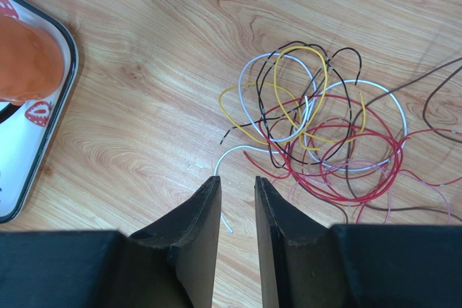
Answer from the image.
Question: If this photo were flipped vertically, which side would the orange cup at <6, 57> be on, right or left?
Answer: left

Question: Hooking the orange cup at <6, 57> and towing it leftward across the picture would take it which way, toward the centre or away from the centre?
Answer: away from the centre

Question: Say the strawberry-patterned tray at <25, 147> is blown leftward. Does it drift toward the middle or the edge of the image?
Answer: the edge

